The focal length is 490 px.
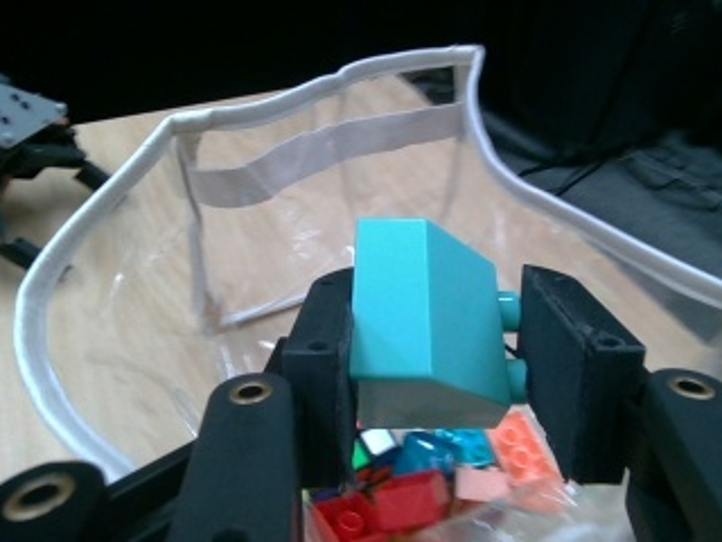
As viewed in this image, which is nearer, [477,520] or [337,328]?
[337,328]

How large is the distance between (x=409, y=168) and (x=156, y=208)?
25.3 cm

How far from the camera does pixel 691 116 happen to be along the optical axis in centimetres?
182.4

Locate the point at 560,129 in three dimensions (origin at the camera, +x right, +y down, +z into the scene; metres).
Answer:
(0.673, -0.475, 1.600)

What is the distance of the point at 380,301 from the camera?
0.09 meters

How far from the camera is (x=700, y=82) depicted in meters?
1.66

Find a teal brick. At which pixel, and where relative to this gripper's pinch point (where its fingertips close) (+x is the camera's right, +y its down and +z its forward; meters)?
[427,321], offset (-0.007, 0.002, -0.028)

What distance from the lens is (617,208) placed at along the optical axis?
1.56 meters

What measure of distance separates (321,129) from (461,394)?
23.1cm

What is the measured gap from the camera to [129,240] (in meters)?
0.45

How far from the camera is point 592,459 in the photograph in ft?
0.24

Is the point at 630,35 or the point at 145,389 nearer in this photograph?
the point at 145,389

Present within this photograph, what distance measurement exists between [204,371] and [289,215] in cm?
17.8

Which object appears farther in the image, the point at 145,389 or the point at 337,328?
the point at 145,389

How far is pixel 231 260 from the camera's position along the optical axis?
43.7 centimetres

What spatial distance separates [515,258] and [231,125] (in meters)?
0.32

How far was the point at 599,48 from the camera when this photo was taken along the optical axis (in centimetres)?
136.8

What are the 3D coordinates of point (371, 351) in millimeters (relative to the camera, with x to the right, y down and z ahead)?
(2, 13, 81)
